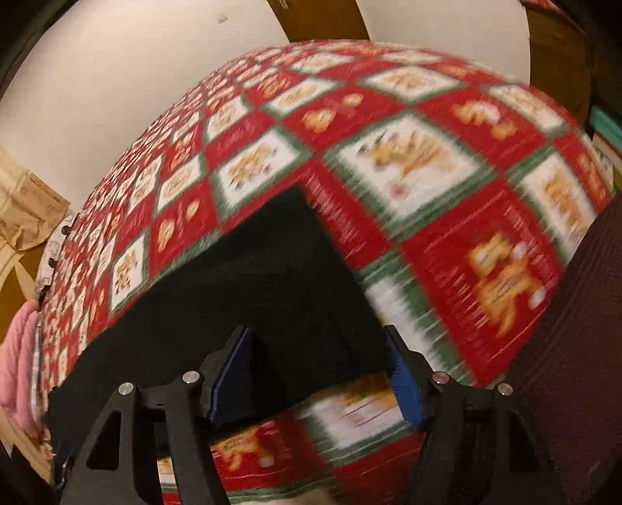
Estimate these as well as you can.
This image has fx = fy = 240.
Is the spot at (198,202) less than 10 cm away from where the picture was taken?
nope
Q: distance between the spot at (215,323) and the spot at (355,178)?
13.5 cm
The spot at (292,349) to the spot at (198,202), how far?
18.2 cm
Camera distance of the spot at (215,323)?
14.4 cm
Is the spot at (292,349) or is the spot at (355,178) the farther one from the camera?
the spot at (355,178)
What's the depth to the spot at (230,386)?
8.5 cm
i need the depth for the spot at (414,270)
12.1 cm
